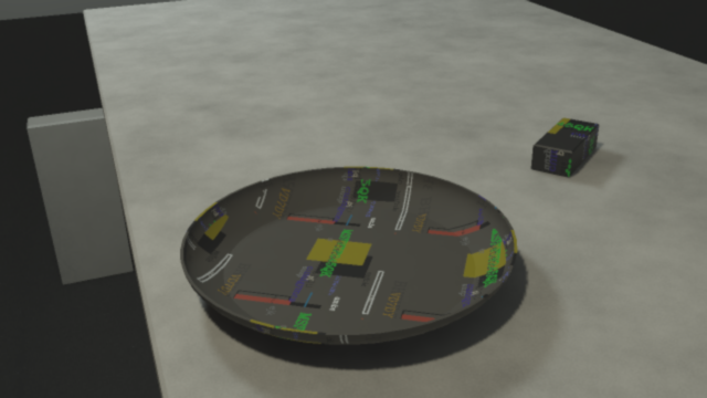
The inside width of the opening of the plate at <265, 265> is 6.2 in.
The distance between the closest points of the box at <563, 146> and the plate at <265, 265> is 3.3 in.
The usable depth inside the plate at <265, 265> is 0.6 in.
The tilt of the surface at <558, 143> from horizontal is 1 deg.
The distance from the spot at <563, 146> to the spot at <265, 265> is 8.2 in.
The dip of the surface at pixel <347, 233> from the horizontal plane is 0 deg.
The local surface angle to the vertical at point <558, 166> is 0 deg.
